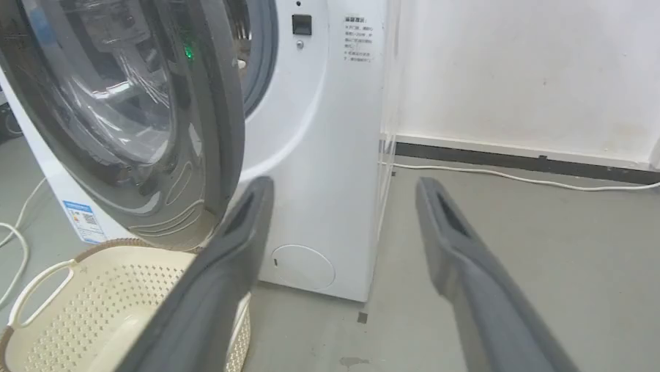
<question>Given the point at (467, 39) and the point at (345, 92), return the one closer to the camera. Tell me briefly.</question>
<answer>The point at (345, 92) is nearer the lens.</answer>
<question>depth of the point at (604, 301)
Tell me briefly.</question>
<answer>It's 26.0 in away.</answer>
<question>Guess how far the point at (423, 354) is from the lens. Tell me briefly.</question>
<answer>23.4 in from the camera.</answer>
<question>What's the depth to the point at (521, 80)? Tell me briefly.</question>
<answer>Depth: 33.7 in.</answer>
